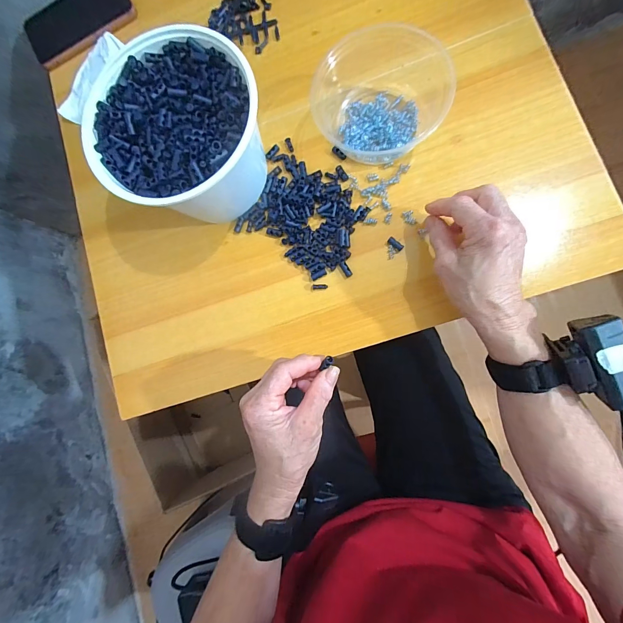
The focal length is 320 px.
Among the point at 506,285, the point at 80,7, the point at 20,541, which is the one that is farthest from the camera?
the point at 20,541

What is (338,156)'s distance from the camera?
1.238 feet

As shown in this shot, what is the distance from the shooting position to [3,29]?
48.0 cm

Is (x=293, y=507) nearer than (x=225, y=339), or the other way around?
(x=293, y=507)

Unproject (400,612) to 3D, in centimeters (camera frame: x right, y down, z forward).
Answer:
(6.8, 22.9, 24.4)

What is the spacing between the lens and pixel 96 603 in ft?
2.544

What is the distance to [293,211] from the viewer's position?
37.1 centimetres

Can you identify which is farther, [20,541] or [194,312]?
[20,541]

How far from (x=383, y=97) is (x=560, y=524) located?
0.459 metres

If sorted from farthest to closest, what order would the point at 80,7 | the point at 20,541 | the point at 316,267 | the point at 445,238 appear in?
the point at 20,541 → the point at 80,7 → the point at 316,267 → the point at 445,238

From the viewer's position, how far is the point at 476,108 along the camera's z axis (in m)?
0.357

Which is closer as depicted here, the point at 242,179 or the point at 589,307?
the point at 242,179

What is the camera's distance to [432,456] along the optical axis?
0.389 metres

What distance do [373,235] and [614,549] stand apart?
323 mm

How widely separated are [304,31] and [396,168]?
0.726 ft

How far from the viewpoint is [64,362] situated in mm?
883

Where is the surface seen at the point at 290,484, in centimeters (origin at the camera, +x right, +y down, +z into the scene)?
(-1.8, 14.5, 26.7)

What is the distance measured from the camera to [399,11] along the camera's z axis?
1.253ft

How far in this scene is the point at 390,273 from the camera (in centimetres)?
35.5

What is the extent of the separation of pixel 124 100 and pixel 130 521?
3.443 feet

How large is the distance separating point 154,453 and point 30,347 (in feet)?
1.431

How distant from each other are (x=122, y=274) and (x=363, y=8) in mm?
444

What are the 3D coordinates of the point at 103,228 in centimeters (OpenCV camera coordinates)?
(-27.2, -10.8, 41.8)
